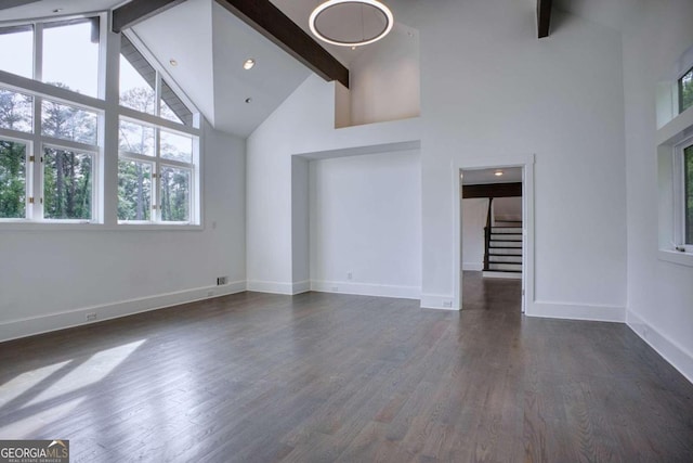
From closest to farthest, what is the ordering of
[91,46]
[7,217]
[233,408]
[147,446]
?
[147,446] → [233,408] → [7,217] → [91,46]

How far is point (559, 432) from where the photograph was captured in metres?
2.16

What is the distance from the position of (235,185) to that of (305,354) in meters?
4.42

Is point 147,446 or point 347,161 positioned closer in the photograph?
point 147,446

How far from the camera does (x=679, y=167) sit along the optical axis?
136 inches

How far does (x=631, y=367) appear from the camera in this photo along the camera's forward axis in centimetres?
319

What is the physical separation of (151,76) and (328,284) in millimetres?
4540

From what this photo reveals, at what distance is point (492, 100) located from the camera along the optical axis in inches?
204

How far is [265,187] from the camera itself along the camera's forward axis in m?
7.05

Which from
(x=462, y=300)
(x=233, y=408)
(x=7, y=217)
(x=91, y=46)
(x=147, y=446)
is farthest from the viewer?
(x=462, y=300)

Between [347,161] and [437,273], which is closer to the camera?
[437,273]

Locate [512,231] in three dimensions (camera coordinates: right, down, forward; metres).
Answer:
(4.59, 0.00, 10.11)

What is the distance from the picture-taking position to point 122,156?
521 cm

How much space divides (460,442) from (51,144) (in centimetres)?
527

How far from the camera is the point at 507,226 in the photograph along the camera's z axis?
11016mm

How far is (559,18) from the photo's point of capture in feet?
15.9

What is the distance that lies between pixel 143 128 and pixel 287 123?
2.38 meters

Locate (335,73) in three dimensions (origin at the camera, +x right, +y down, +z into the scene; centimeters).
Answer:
(-20, -276, 639)

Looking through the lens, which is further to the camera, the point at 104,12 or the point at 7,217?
the point at 104,12

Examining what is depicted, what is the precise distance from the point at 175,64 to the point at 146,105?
77 centimetres

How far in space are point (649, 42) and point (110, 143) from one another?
6.44 metres

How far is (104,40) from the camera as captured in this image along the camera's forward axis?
4.88 m

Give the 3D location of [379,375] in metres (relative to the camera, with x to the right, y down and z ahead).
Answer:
(0.27, 1.18, 3.01)
